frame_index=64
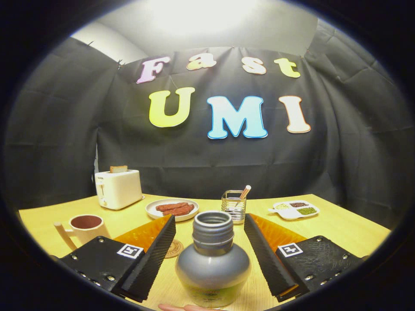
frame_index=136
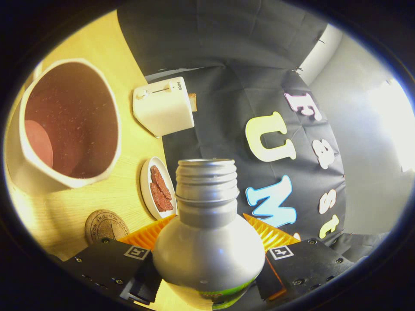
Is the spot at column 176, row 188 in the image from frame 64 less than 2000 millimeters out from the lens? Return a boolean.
true

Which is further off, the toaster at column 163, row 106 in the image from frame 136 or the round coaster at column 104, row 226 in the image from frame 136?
the toaster

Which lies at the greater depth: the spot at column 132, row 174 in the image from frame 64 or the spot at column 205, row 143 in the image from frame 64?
the spot at column 205, row 143 in the image from frame 64

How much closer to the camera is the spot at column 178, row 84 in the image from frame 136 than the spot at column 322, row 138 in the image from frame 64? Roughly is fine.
298 millimeters

